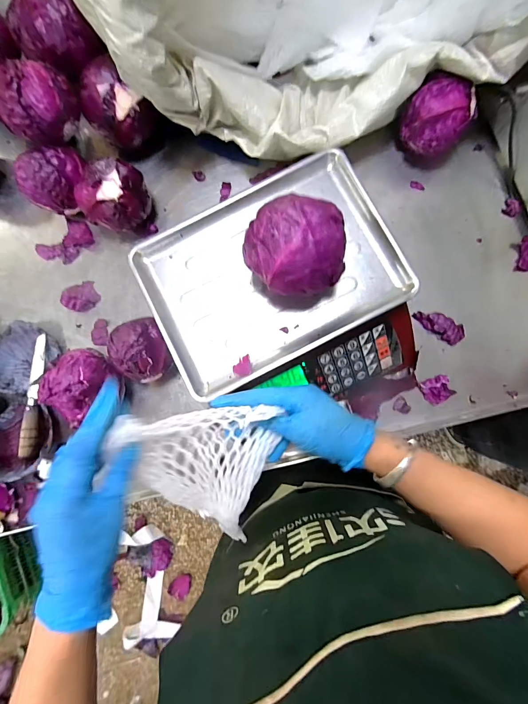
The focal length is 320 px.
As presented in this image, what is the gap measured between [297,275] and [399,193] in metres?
0.353

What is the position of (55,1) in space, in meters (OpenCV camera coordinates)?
(-0.304, -0.510, 0.468)

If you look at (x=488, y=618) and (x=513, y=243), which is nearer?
(x=488, y=618)

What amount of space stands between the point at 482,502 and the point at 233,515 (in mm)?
243

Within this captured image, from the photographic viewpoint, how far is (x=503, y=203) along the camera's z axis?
1.830 feet

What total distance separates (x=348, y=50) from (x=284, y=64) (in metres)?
0.107

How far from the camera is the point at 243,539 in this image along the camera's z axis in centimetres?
36.8

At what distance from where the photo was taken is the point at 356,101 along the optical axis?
50.3 cm

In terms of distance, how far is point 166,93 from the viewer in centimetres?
43.9

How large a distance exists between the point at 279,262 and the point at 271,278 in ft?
0.075

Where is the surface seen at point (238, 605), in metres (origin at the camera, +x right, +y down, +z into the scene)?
(-0.021, 0.214, 0.272)

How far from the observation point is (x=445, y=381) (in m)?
0.518

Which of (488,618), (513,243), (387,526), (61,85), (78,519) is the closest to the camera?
(488,618)

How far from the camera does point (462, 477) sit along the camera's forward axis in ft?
1.023

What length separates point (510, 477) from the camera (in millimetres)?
1295

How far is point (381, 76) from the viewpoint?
48.5 centimetres

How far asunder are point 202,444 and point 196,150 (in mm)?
576

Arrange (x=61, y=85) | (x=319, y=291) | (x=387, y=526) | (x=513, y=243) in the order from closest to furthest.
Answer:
(x=387, y=526) < (x=319, y=291) < (x=61, y=85) < (x=513, y=243)

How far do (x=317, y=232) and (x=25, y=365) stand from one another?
54.4cm

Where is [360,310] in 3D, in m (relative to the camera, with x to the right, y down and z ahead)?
(0.131, -0.057, 0.434)

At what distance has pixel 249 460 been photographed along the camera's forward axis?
1.102 ft

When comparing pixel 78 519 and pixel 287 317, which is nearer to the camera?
pixel 78 519

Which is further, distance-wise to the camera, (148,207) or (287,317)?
(148,207)
